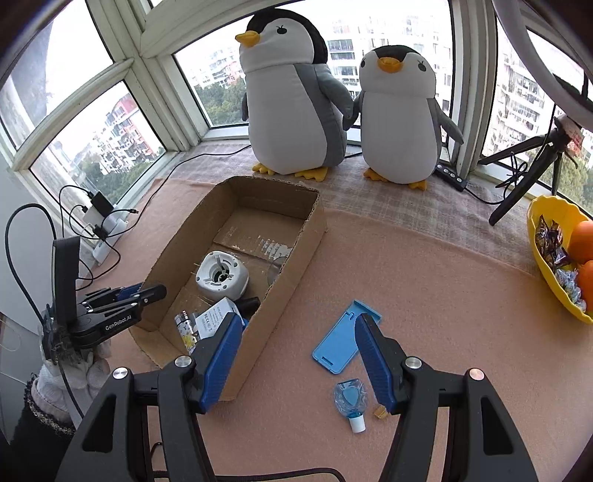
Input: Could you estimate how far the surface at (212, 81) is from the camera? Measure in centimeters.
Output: Roughly 43.1 centimeters from the viewpoint.
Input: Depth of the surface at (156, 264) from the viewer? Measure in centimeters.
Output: 26.4 centimeters.
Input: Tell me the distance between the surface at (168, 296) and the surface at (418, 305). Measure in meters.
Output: 0.323 meters or so.
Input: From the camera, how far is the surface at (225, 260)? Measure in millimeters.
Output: The camera is 256 millimeters from the surface at (225, 260).
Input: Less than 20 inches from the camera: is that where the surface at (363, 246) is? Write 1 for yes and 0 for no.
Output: 1
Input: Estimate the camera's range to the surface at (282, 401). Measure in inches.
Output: The depth is 8.0 inches.
